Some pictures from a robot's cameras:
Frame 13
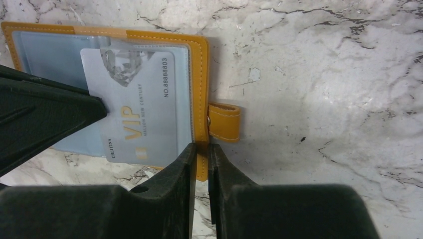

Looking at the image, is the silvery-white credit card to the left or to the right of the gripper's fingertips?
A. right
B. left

B

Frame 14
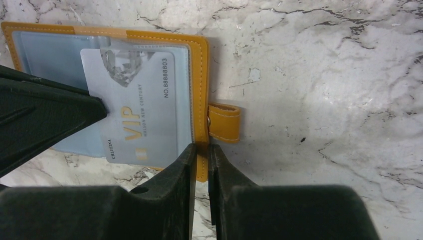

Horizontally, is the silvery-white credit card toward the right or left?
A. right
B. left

B

